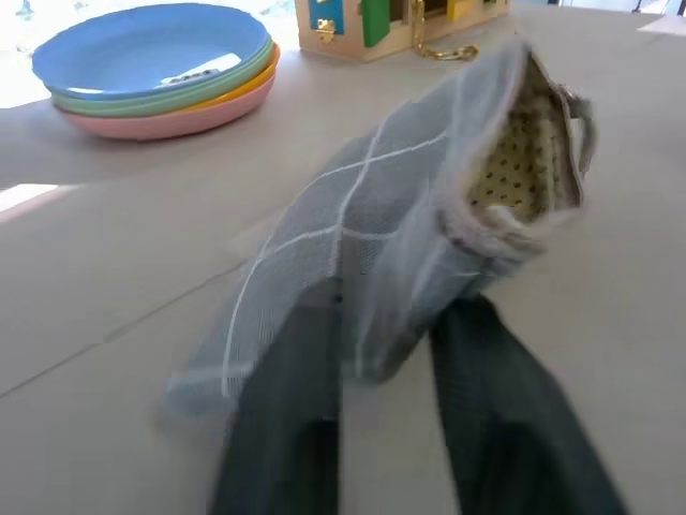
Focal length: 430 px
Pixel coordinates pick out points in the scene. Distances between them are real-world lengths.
Operator: I want to know how far the spot at pixel 477,237 is from the spot at pixel 130,365. A rough figure will do.
Robot: Close to 15 cm.
Operator: Tell me how far it is between the spot at pixel 213,33 and the spot at pixel 100,240. A rough figure will do.
Robot: I'd say 28 cm.
Operator: Depth check: which is nearer the camera, the spot at pixel 100,240 or the spot at pixel 122,413?
Robot: That's the spot at pixel 122,413.
Operator: Answer this for the image: the spot at pixel 130,365 closer to the camera than the spot at pixel 213,33? Answer yes or no.
Robot: Yes.
Operator: How far is the spot at pixel 477,237 from where the picture was taken? A rough figure will do.
Robot: It's 7 cm away.
Operator: Which is further into the scene, the spot at pixel 441,303 or the spot at pixel 188,147?
Robot: That would be the spot at pixel 188,147.
Operator: If you measured straight from the spot at pixel 441,303 to the spot at pixel 122,413 with a ruler, what would you get? A rough figure will do.
Robot: That's roughly 13 cm.
